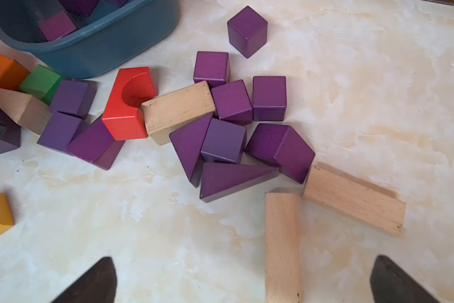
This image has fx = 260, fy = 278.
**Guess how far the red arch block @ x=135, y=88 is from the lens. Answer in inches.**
9.5

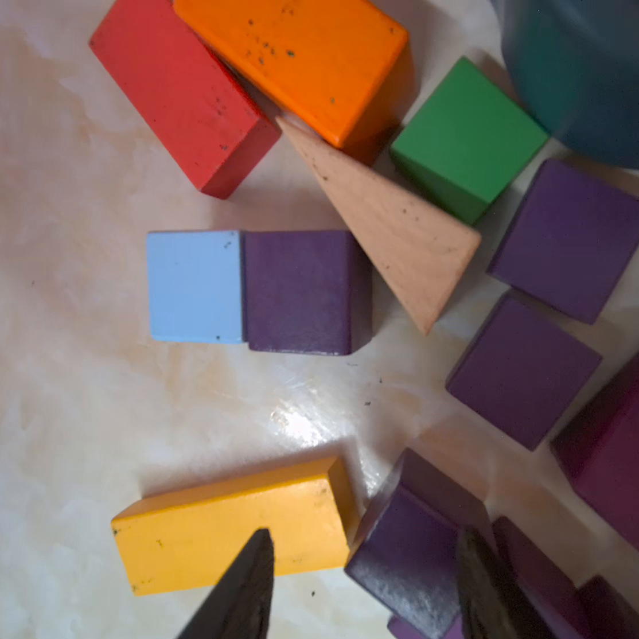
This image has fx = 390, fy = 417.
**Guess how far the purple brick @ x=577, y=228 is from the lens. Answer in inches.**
3.8

